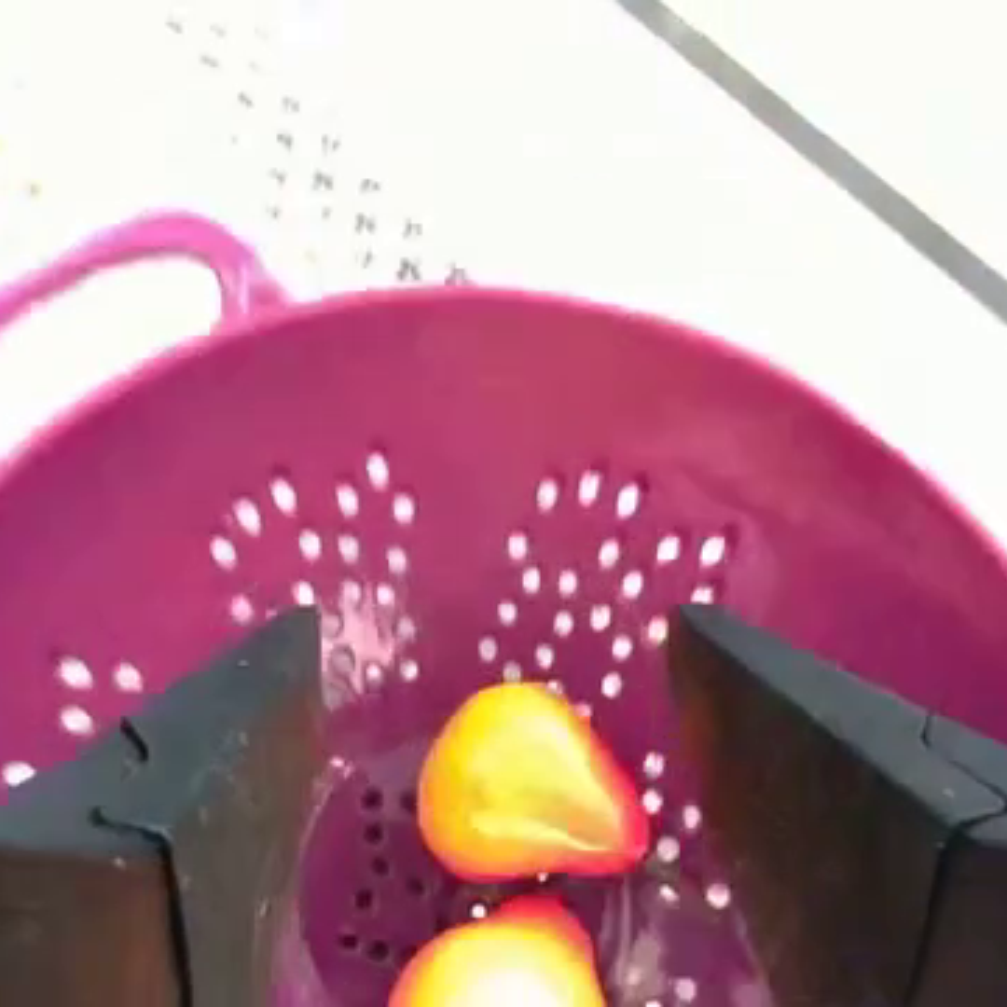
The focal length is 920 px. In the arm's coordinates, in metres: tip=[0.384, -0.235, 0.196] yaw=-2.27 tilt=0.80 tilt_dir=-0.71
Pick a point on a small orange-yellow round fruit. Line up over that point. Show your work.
Small orange-yellow round fruit: at (530, 809)
Where the gripper would land: (495, 726)
Offset right in the image ≈ 0.005 m
Offset up in the image ≈ -0.013 m
Image right, in the arm's axes = (cos(yaw), sin(yaw)) = (cos(-2.27), sin(-2.27)) = (-0.644, -0.765)
Image up, in the arm's axes = (-sin(yaw), cos(yaw)) = (0.765, -0.644)
Move = offset right · image right + offset up · image up = 0.005 · (-0.644, -0.765) + (-0.013) · (0.765, -0.644) = (-0.013, 0.005) m
New position = tip + move = (0.384, -0.235) + (-0.013, 0.005) = (0.371, -0.230) m
Length of the move = √((-0.013)² + 0.005²) = 0.014 m
Lined up before moving (within 0.02 m)? 0.014 < 0.02, so yes
